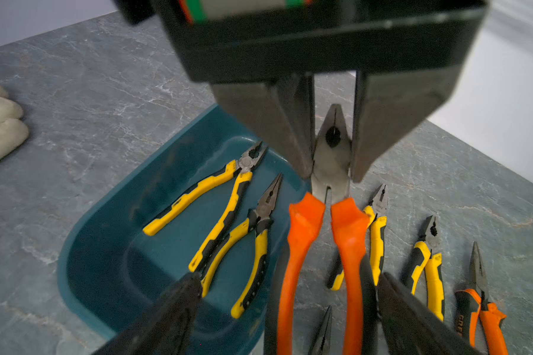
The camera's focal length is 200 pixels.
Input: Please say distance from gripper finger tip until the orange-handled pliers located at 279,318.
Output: 0.5 inches
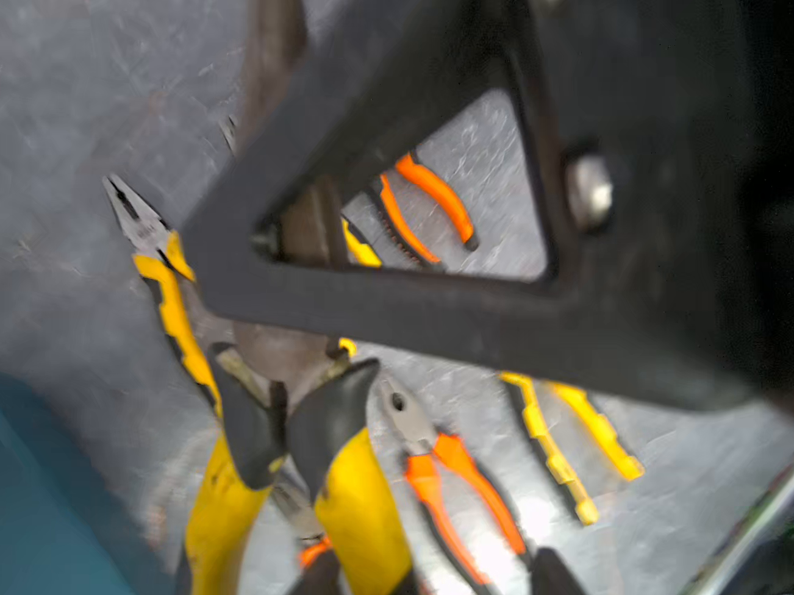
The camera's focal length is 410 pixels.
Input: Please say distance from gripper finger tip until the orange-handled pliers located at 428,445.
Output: 7.6 inches
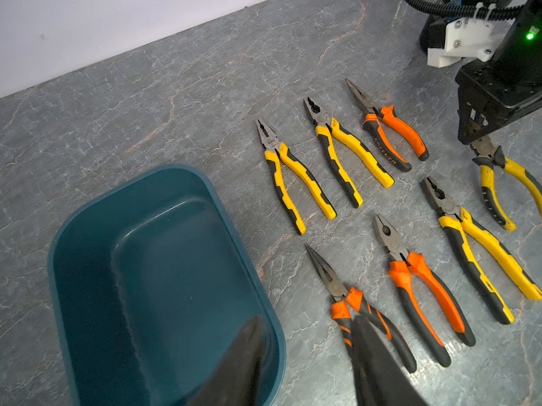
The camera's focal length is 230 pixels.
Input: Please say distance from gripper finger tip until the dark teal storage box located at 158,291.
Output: 9.6 inches
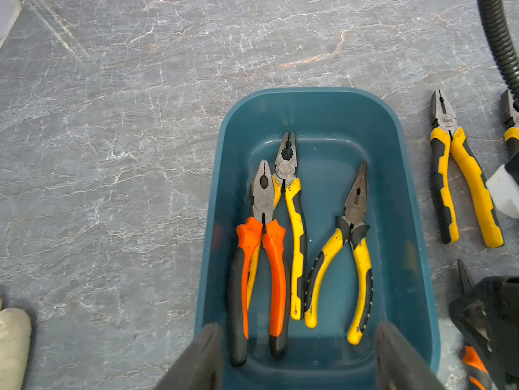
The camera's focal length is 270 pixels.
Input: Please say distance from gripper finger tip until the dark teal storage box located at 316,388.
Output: 6.0 inches
